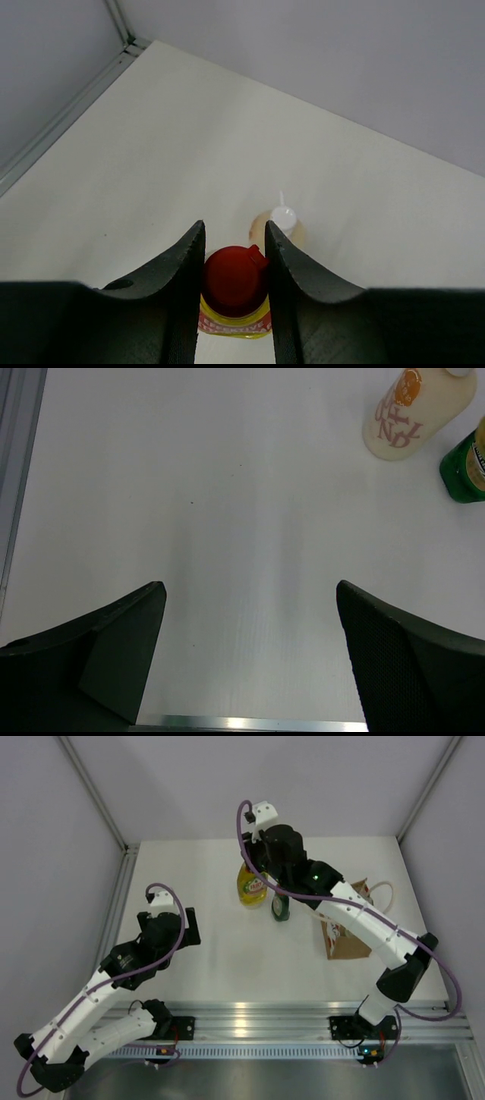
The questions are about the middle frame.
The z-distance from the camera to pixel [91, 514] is 378 millimeters.
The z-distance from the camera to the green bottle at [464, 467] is 368 millimeters.
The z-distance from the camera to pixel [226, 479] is 393 millimeters.
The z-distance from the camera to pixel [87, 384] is 410 millimeters.
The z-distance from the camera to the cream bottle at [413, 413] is 314 millimeters.
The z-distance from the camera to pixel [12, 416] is 407 millimeters.
